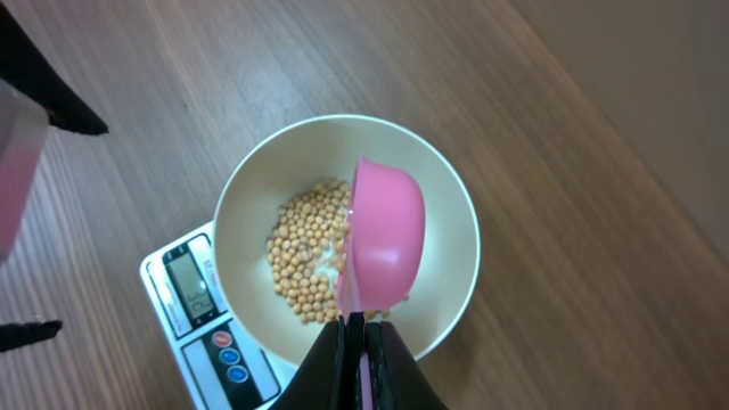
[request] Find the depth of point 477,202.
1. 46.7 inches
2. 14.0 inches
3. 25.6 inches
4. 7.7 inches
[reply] 2.
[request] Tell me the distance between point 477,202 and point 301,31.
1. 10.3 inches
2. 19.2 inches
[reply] 1.
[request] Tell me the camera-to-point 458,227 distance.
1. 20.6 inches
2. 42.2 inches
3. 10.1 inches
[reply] 3.
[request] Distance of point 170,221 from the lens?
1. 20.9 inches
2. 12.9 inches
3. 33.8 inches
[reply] 2.
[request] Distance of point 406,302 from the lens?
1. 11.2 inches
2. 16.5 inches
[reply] 1.
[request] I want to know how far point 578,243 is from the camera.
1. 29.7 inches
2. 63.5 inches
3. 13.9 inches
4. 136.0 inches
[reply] 3.
